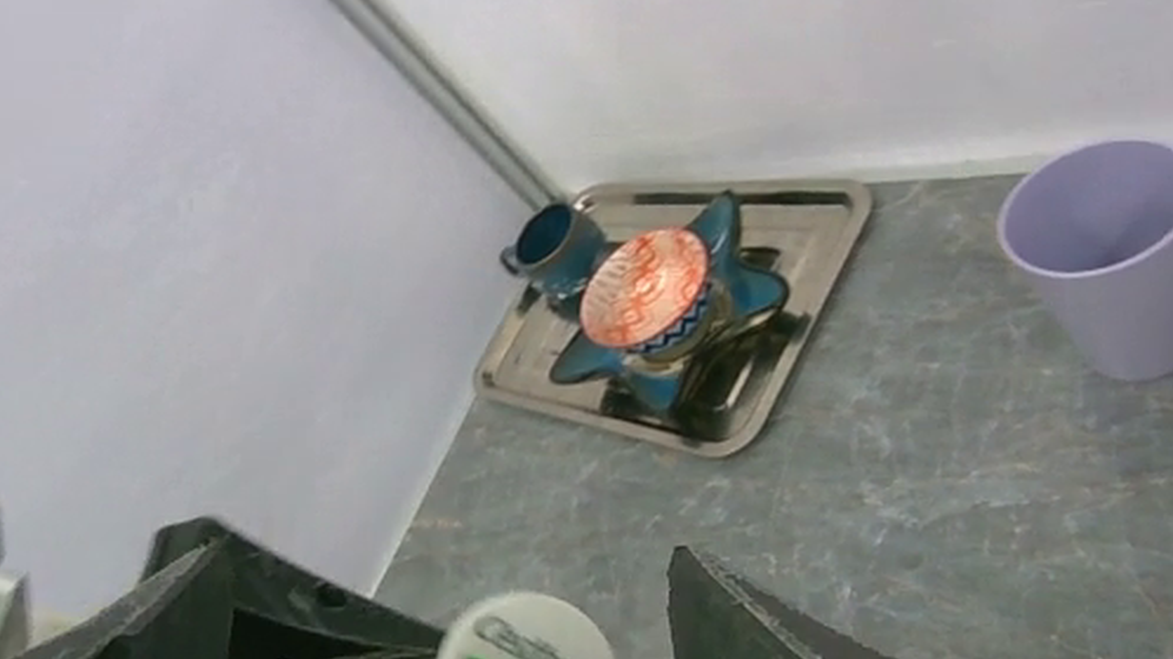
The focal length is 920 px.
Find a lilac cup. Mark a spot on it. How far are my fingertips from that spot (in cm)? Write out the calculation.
Where the fingertips would meet: at (449, 568), depth ≈ 14.9 cm
Lilac cup: at (1103, 224), depth ≈ 50.9 cm
Forward = object depth - fingertip depth = 50.9 - 14.9 = 36.0 cm
Right of the fingertips ≈ 36.1 cm
Down from the fingertips ≈ -14.1 cm
Distance = √(forward² + right² + down²) = √(36.0² + 36.1² + (-14.1)²) = 52.9 cm
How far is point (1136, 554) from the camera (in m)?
0.49
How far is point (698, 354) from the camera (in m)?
0.74
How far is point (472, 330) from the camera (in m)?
1.02
